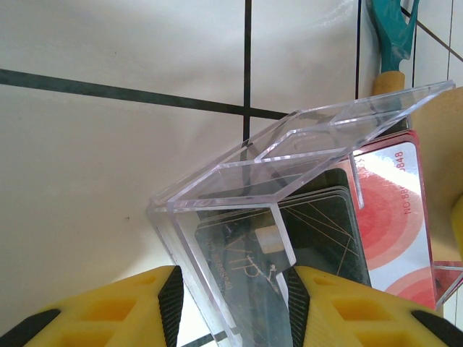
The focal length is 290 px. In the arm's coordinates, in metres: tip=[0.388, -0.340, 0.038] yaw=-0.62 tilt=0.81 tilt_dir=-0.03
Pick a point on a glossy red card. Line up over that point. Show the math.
Glossy red card: pixel (391, 210)
Spot straight below the gripper: (197, 262)
Offset right in the image ≈ 0.059 m
Offset up in the image ≈ 0.019 m
Image right, in the arm's axes = (cos(yaw), sin(yaw)) = (cos(-0.62), sin(-0.62)) = (0.814, -0.581)
Image up, in the arm's axes = (-sin(yaw), cos(yaw)) = (0.581, 0.814)
Move = offset right · image right + offset up · image up = 0.059 · (0.814, -0.581) + 0.019 · (0.581, 0.814) = (0.059, -0.019) m
Goal = tip + move = (0.388, -0.340) + (0.059, -0.019) = (0.447, -0.359) m
Length of the move = √(0.059² + (-0.019)²) = 0.062 m
Lined up before moving (within 0.02 m)? 0.062 ≥ 0.02, so no
